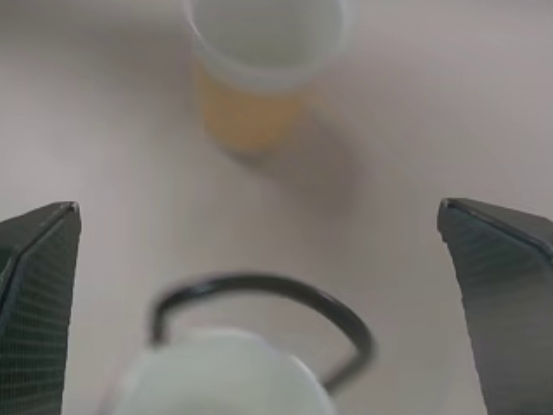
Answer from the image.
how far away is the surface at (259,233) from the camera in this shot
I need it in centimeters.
34.3 cm
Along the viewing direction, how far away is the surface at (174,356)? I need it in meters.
0.231 m
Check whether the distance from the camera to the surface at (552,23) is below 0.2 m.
no
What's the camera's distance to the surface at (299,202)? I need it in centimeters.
35.4 cm
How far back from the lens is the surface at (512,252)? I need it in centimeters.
8.6 cm
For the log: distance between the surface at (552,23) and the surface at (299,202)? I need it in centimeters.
21.1 cm
